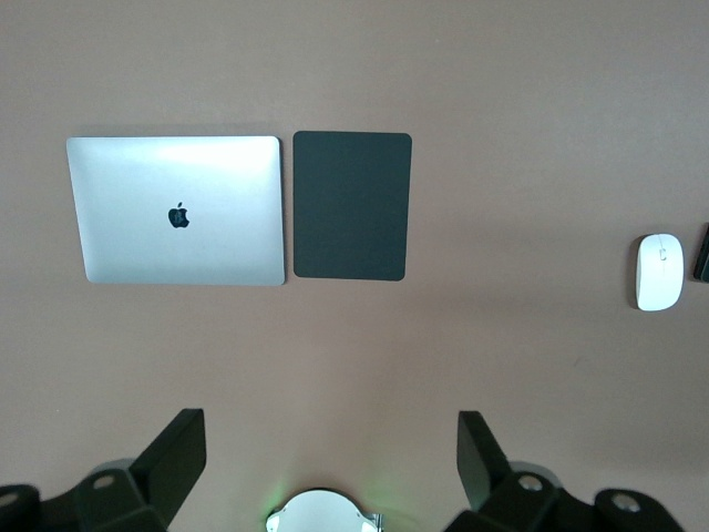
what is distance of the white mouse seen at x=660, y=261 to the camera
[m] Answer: around 0.59m
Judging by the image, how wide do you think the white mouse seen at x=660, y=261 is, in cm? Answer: around 6cm
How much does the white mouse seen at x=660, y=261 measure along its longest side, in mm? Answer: around 109mm
